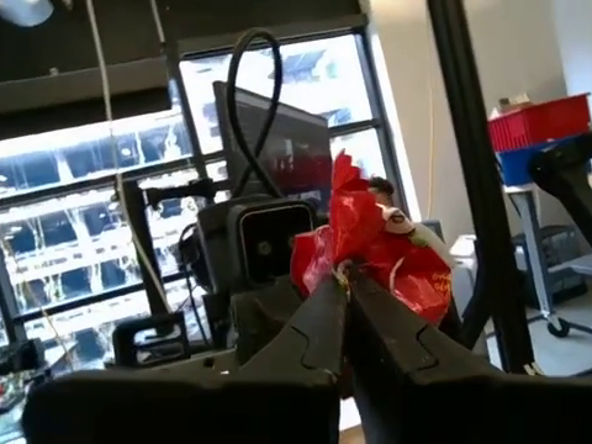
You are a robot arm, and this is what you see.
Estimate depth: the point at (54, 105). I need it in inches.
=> 115.4 in.
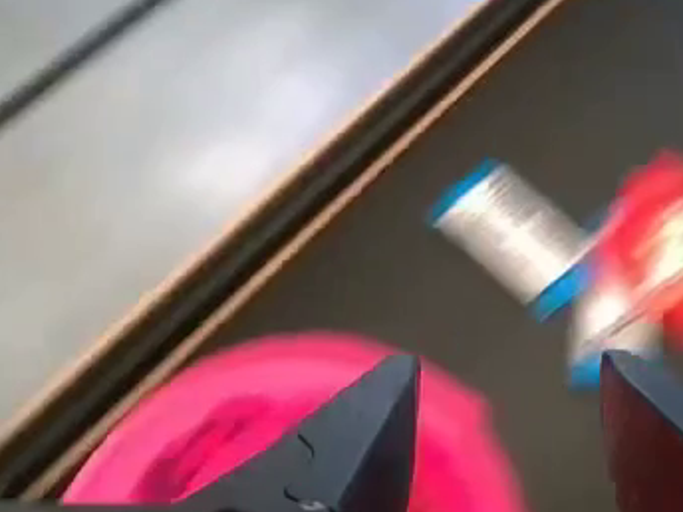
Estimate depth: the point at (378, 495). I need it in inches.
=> 3.1 in.
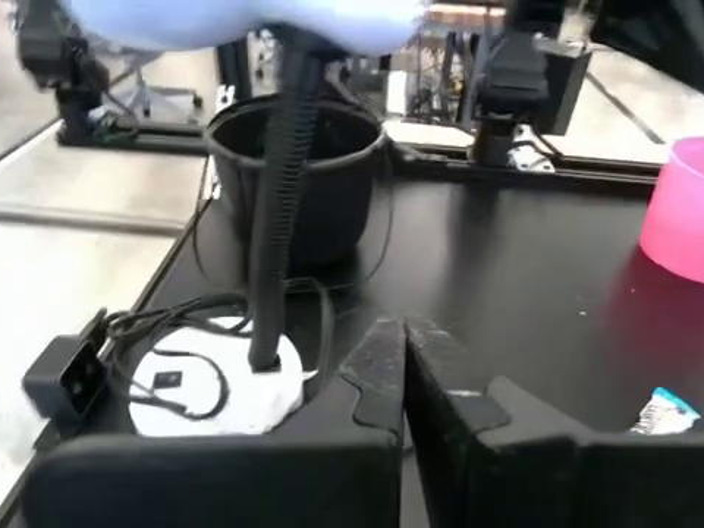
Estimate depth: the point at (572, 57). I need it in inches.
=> 90.9 in.
